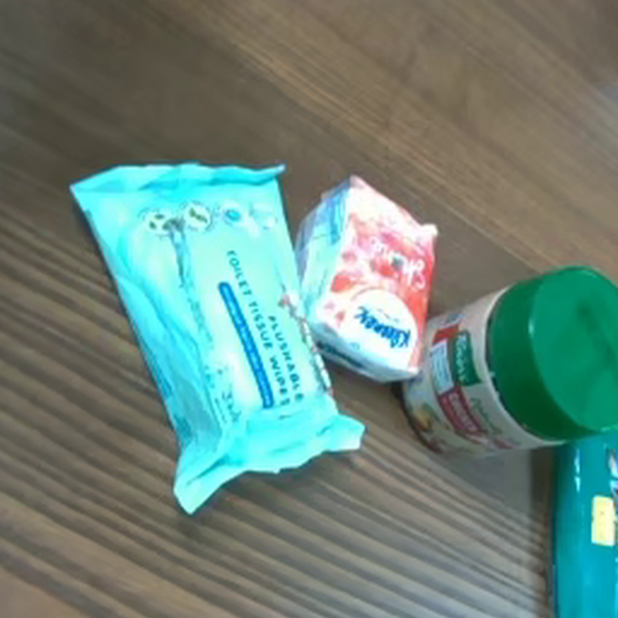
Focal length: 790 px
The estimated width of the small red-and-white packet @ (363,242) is 2.2in.
